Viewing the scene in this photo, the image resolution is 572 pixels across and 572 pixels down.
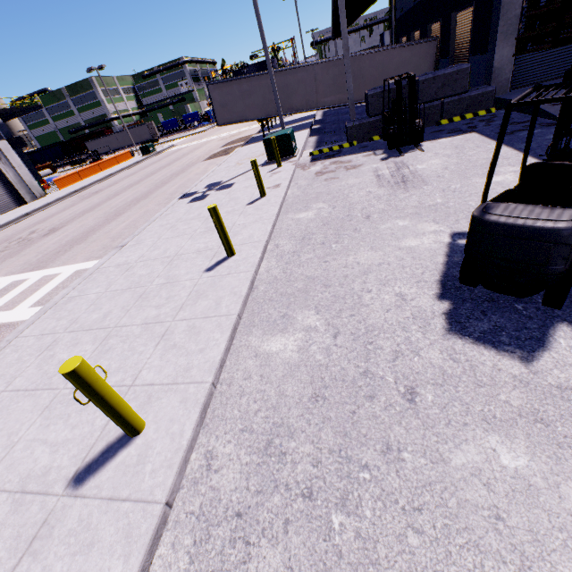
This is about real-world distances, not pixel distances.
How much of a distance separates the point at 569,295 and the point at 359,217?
413 centimetres

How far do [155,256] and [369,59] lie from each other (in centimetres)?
1967

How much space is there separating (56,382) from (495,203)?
6.66m

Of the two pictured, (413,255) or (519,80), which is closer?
(413,255)

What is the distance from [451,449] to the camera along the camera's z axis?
2.57 metres

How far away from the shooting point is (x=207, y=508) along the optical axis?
2.67m

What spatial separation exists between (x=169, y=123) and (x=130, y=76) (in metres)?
24.6

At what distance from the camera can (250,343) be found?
430 cm

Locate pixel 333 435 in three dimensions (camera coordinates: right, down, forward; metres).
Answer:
(0.49, 1.53, 2.92)

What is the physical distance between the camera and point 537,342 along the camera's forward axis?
318 centimetres

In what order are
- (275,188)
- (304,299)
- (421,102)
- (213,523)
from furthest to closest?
(421,102) → (275,188) → (304,299) → (213,523)

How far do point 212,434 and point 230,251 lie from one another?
406 cm

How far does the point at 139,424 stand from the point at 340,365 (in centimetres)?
247

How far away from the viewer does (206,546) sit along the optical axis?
8.00 feet

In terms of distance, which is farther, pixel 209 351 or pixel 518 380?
pixel 209 351

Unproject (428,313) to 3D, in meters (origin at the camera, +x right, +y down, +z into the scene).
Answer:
(1.95, 0.37, 3.92)

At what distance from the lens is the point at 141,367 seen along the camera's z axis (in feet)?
13.9

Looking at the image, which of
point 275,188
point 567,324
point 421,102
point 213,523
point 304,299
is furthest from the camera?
point 421,102

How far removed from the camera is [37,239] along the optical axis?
14180 millimetres

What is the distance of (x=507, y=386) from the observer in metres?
2.89

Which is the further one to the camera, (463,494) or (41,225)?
(41,225)

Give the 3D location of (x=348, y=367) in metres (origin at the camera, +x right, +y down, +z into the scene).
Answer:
(0.77, 1.01, 3.53)

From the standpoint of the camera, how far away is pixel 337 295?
471 centimetres
